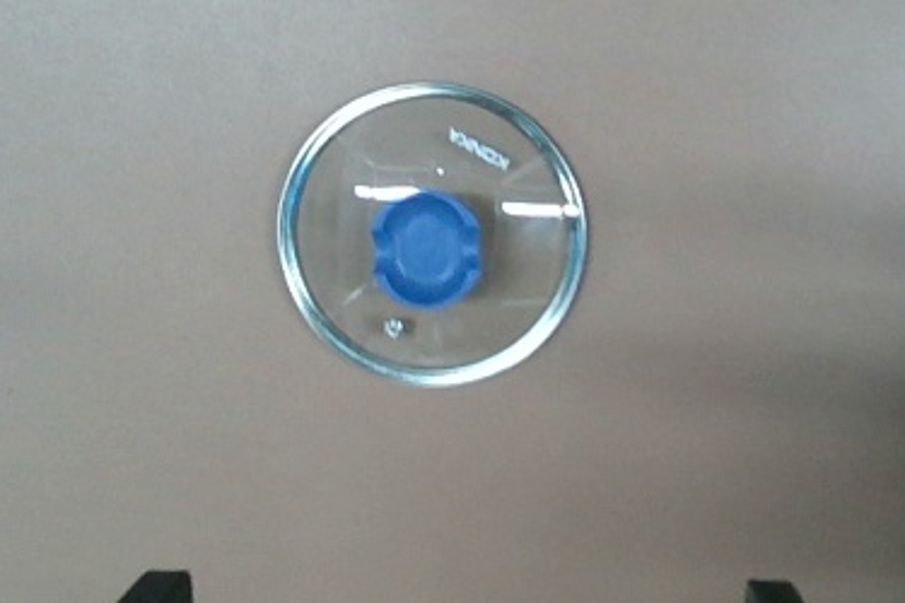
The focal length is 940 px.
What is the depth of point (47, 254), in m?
0.528
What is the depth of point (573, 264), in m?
0.534
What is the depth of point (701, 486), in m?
0.564
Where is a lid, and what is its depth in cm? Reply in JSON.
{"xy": [433, 211], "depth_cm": 47.6}
